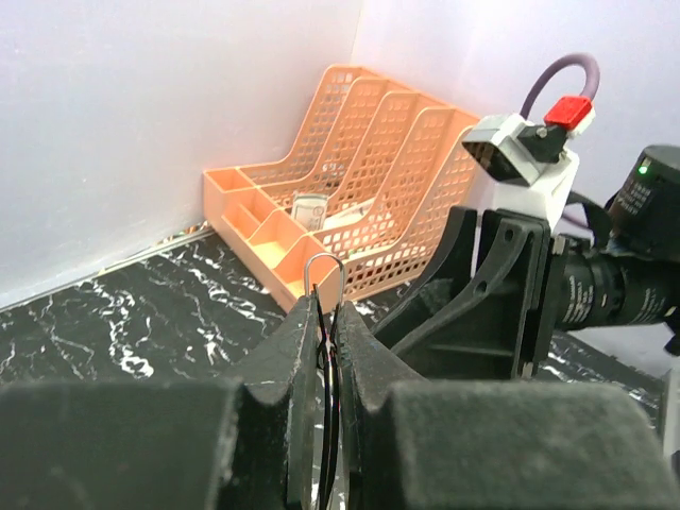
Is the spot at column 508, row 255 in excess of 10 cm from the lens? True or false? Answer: true
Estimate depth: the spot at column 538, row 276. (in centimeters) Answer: It's 22.7 cm away.
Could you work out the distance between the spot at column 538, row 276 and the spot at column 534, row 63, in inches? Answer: 21.3 in or so.
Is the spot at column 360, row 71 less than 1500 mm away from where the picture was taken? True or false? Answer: true
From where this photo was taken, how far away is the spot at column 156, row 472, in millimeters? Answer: Roughly 30 mm from the viewpoint.
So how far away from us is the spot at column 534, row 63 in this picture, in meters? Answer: 0.629 m.
